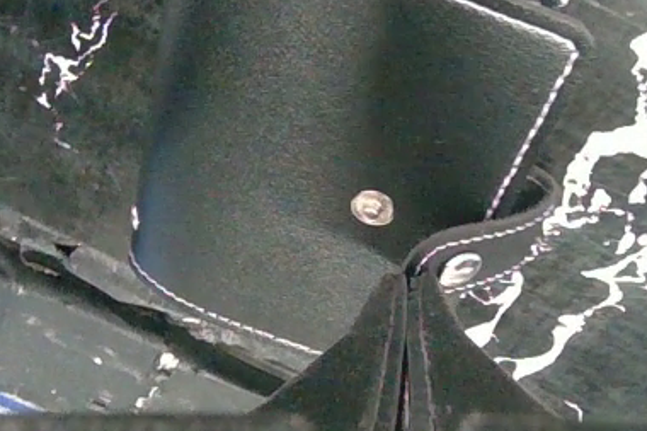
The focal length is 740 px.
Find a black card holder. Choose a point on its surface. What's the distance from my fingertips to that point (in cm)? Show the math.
Where the fingertips would meet: at (407, 286), depth ≈ 14.9 cm
Black card holder: at (372, 48), depth ≈ 13.3 cm
Forward = object depth − fingertip depth = 13.3 − 14.9 = -1.6 cm
Right of the fingertips ≈ -0.6 cm
Down from the fingertips ≈ -4.5 cm
Straight-line distance = √(forward² + right² + down²) = √((-1.6)² + (-0.6)² + (-4.5)²) = 4.8 cm
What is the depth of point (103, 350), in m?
0.240
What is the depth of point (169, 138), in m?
0.154
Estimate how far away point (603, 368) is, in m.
0.202
